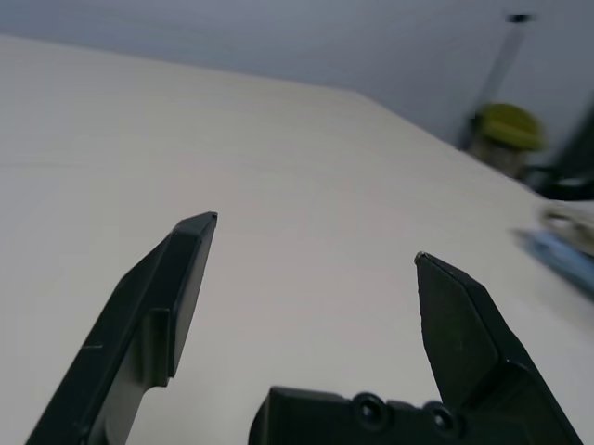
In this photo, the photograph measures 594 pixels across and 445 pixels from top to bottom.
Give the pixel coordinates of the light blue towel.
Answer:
(561, 262)

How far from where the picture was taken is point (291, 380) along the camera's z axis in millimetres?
194

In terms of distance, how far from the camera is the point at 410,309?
0.269 metres

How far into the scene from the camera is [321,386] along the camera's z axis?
19.5cm

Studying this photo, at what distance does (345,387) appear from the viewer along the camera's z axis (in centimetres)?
19.7

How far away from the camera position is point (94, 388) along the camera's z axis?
0.189 ft
